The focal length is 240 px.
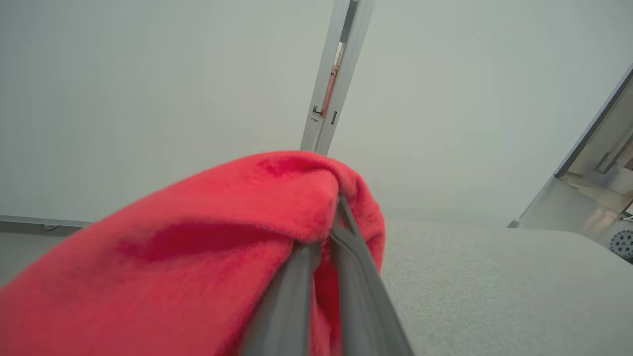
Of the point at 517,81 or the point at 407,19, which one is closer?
the point at 407,19

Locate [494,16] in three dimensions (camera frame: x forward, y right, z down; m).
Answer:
(0.559, 0.422, -0.384)

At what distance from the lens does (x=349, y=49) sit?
53.6 centimetres

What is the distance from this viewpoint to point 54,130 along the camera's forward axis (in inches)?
19.80

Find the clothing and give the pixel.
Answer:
(198, 247)

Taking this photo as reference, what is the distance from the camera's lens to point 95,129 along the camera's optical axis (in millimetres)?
525

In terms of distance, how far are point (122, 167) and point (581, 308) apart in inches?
37.25

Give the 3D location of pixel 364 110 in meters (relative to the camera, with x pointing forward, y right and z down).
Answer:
(0.618, 0.121, -0.168)

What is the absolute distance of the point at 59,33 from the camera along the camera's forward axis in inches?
16.38

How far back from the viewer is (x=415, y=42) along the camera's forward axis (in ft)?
1.834

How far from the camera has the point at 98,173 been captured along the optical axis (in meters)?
0.577

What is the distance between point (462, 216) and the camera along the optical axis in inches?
32.93

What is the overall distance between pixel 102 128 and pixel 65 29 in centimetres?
19.9

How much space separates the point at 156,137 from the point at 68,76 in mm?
193

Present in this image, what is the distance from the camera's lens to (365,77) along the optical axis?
580 millimetres

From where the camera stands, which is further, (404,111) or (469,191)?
(469,191)

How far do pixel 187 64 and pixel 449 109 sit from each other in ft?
2.143
